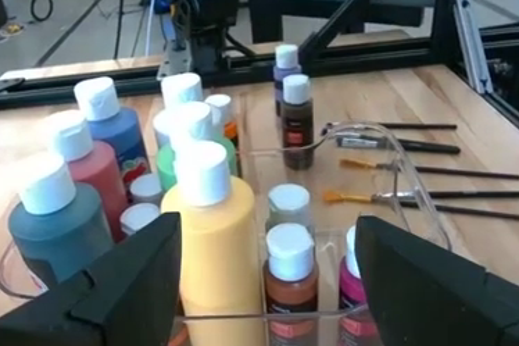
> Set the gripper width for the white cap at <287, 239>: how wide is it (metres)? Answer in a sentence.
It measures about 0.025 meters.
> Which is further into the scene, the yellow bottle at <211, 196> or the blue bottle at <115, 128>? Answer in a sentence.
My answer is the blue bottle.
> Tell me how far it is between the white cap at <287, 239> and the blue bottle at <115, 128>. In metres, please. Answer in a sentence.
I get 0.144 meters.
